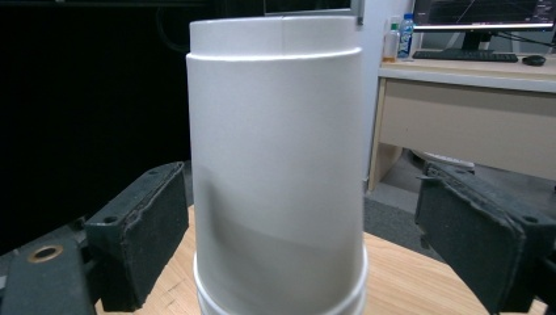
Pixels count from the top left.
From the camera, how far is the light desk near (472, 104)?
1.2m.
Which is nearest the camera out of the spot at pixel (75, 130) and the top cup near (278, 171)?
The top cup near (278, 171).
In this image, is the spot at pixel (211, 264) over 0.05m away from the camera? Return a boolean.
True
Given 0.78m, is the spot at pixel (109, 187) nearer the camera than that? Return a boolean.
False
What is the distance between the camera and the spot at pixel (365, 171)?
1.6m.
